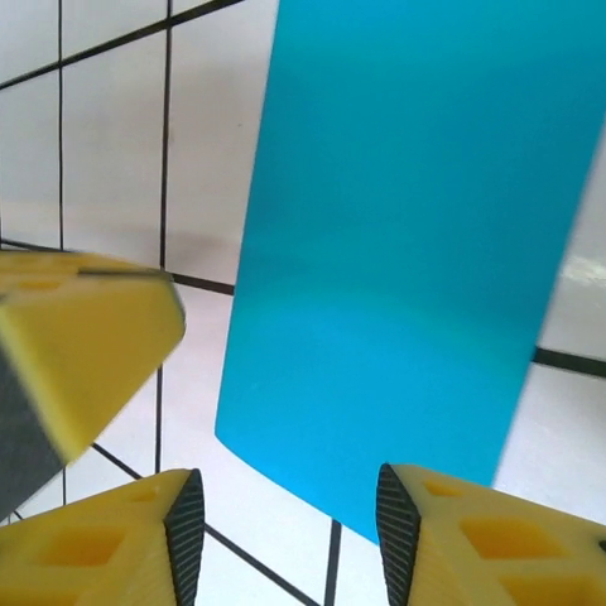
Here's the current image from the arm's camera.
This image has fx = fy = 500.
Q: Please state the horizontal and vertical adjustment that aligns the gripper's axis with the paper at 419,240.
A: right 0.034 m, up 0.030 m
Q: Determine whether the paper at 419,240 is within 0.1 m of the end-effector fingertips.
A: yes
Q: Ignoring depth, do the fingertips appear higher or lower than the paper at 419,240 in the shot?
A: lower
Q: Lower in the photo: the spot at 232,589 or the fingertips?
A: the spot at 232,589
